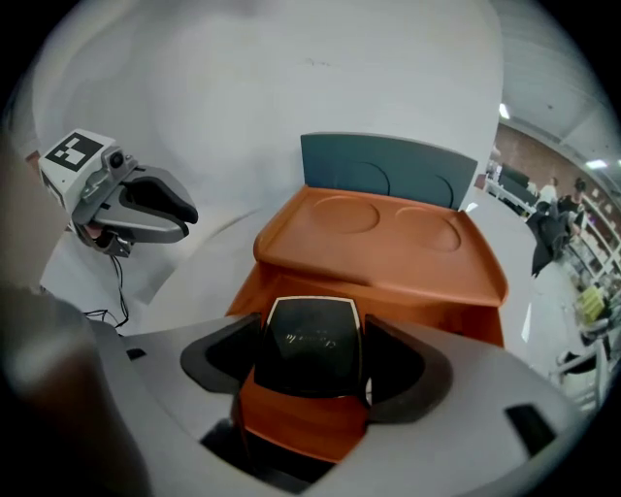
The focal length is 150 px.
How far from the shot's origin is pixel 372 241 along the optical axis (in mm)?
136

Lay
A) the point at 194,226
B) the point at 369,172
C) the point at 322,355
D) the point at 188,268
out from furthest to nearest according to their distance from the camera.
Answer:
the point at 194,226
the point at 188,268
the point at 369,172
the point at 322,355

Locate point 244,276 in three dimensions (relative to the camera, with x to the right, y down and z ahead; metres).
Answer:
(-0.099, 0.041, 0.200)

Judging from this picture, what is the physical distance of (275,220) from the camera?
150 millimetres

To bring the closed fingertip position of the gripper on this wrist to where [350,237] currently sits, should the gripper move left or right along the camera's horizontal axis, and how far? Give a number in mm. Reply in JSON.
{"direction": "right", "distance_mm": 45}

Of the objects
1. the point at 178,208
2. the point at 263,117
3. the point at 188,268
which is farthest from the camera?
the point at 263,117

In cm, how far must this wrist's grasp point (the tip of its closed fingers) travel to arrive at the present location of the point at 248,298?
5.3

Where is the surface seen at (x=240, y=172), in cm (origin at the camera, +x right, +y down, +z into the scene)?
(-16.6, -17.4, 29.7)

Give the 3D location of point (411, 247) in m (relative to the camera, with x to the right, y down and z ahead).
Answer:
(0.097, -0.001, 0.127)

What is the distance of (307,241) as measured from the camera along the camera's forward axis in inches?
5.61

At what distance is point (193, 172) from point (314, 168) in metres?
0.273

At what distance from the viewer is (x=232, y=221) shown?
1.189 feet

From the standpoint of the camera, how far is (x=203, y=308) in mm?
165

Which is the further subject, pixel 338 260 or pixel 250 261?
pixel 250 261

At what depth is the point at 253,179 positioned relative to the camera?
12.60 inches

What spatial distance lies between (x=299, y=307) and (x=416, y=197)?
20.6 cm

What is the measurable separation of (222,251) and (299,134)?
30.7 centimetres

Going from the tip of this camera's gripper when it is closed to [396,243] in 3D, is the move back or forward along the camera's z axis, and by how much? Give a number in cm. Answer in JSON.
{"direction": "forward", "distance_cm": 2.5}

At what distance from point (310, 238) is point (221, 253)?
0.598ft

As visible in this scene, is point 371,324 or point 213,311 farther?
point 213,311

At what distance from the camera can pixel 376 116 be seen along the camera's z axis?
12.46 inches

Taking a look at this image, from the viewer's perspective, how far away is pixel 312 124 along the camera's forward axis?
0.287 meters

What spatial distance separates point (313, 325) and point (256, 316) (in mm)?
42

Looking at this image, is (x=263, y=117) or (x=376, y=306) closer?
(x=376, y=306)

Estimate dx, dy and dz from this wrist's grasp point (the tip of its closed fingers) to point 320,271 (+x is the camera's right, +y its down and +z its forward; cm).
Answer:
(1.4, -3.4, 1.3)

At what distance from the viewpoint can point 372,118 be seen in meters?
0.317

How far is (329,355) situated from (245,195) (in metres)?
0.368
